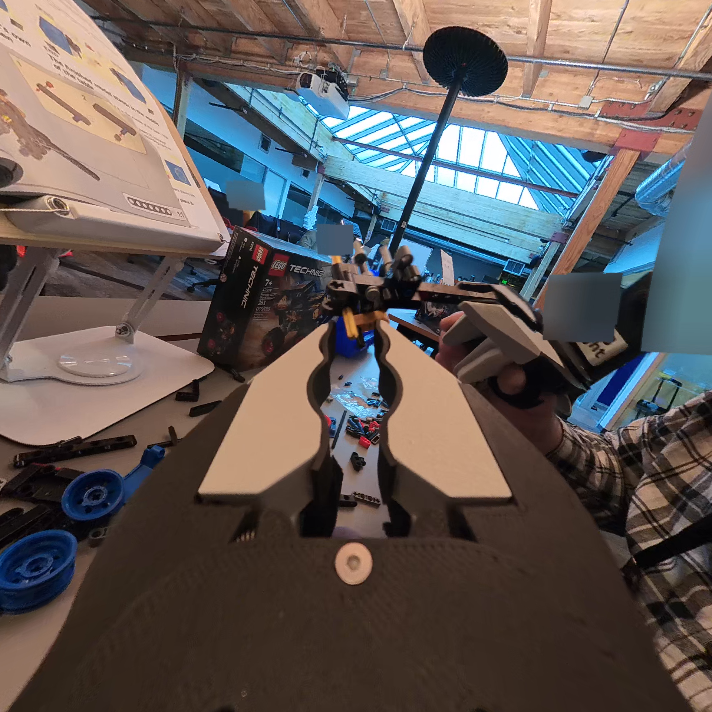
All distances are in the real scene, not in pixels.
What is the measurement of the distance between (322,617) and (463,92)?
213.4cm

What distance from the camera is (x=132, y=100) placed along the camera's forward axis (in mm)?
336

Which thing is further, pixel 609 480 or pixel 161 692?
pixel 609 480

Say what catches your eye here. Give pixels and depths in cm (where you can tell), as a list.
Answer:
- lego assembly (369, 293): 14.4 cm
- plaid sleeve (632, 481)
- worktop (385, 516): 29.2 cm
- open instruction booklet (85, 127): 25.3 cm
- white stand (96, 369): 32.1 cm

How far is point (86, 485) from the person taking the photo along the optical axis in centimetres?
19.6

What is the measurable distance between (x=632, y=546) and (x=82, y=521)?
1.422ft

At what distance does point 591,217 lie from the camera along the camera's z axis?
3327 millimetres

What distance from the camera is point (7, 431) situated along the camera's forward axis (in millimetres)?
229

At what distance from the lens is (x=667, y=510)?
0.887 ft

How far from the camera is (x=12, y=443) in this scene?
0.744ft

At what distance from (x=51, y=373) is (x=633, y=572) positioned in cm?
56.7

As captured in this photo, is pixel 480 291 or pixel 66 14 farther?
pixel 66 14

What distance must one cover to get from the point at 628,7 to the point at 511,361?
417.5 centimetres

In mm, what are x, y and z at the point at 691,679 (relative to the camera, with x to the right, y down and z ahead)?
(202, 194, 179)

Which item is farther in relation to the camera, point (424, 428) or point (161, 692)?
point (424, 428)

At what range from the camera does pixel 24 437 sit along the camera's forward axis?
0.755ft

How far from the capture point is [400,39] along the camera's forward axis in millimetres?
3684

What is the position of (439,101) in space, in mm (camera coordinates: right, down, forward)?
(1087, -3289, 3865)
